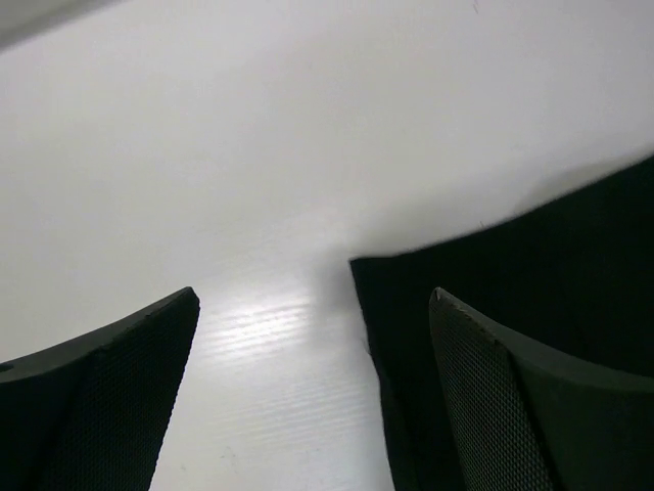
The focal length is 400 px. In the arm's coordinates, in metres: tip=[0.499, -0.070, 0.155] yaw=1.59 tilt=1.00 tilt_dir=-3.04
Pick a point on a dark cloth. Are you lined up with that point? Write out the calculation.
Dark cloth: at (562, 273)
Going straight down, the gripper lands at: (344, 295)
Error right in the picture ≈ 0.142 m
Error up in the picture ≈ 0.014 m
Picture right, in the arm's axes = (cos(yaw), sin(yaw)) = (cos(1.59), sin(1.59)) = (-0.019, 1.000)
Picture up, in the arm's axes = (-sin(yaw), cos(yaw)) = (-1.000, -0.019)
Move = error right · picture right + error up · picture up = 0.142 · (-0.019, 1.000) + 0.014 · (-1.000, -0.019) = (-0.017, 0.142) m
Target = tip + move = (0.499, -0.070) + (-0.017, 0.142) = (0.482, 0.072) m
Length of the move = √((-0.017)² + 0.142²) = 0.143 m
Lined up (within 0.02 m)? 0.143 ≥ 0.02, so no
